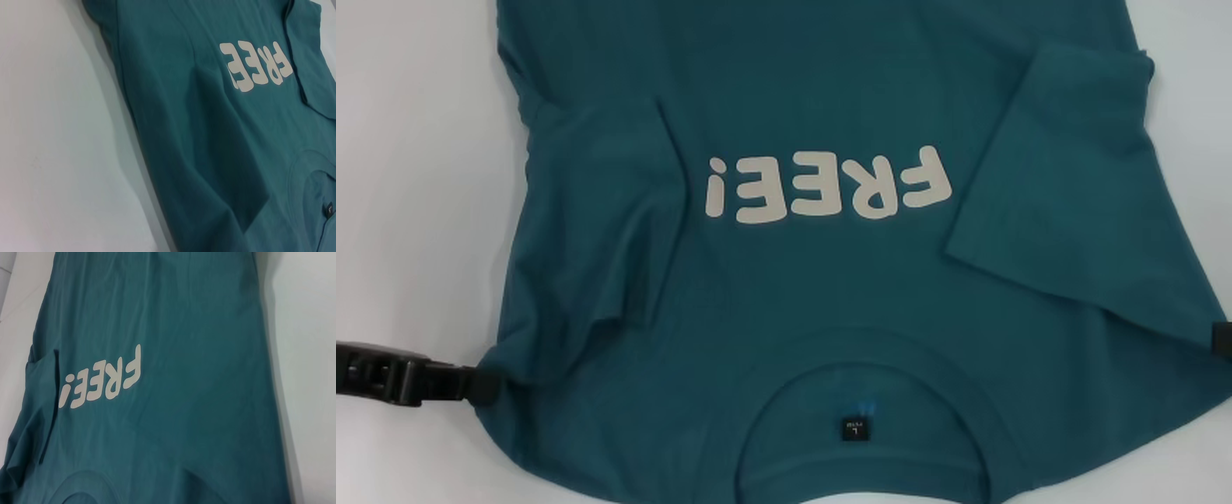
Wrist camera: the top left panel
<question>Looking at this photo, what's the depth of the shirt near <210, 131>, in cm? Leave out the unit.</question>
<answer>24.0</answer>
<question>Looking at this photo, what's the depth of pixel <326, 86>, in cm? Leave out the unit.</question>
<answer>47.1</answer>
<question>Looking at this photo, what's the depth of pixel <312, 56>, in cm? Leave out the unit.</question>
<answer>49.0</answer>
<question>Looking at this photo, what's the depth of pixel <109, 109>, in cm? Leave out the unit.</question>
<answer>19.9</answer>
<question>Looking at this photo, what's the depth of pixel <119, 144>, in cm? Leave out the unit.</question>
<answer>19.4</answer>
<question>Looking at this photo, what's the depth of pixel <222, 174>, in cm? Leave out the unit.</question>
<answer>22.7</answer>
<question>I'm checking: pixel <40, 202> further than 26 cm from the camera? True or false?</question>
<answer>false</answer>
